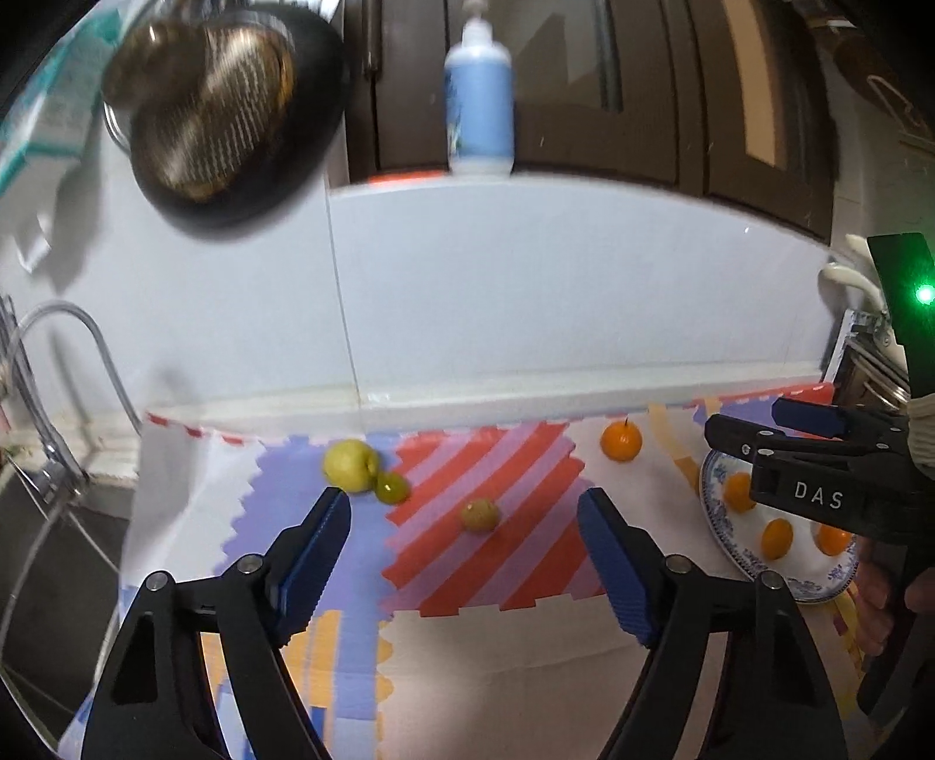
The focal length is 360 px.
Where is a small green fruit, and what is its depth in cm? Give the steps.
Position in the image: (392, 487)
Endpoints: (375, 484), (411, 494)
Apparent span = sqrt((411 - 375)^2 + (494 - 484)^2) = 37 px
Actual span ≈ 3.1 cm
Distance from the camera = focal length * actual span / apparent span = 360 * 3.1 / 37 = 30.2 cm
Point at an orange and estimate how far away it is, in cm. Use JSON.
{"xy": [621, 440], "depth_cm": 31.2}
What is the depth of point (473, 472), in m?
0.325
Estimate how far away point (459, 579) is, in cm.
23.2
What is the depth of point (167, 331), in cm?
28.8
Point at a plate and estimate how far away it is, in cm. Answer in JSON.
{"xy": [716, 527], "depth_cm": 22.8}
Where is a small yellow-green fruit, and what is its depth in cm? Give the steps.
Position in the image: (480, 515)
Endpoints: (460, 516), (500, 516)
Apparent span = 500 - 460 = 40 px
Actual span ≈ 3.1 cm
Distance from the camera = focal length * actual span / apparent span = 360 * 3.1 / 40 = 27.9 cm
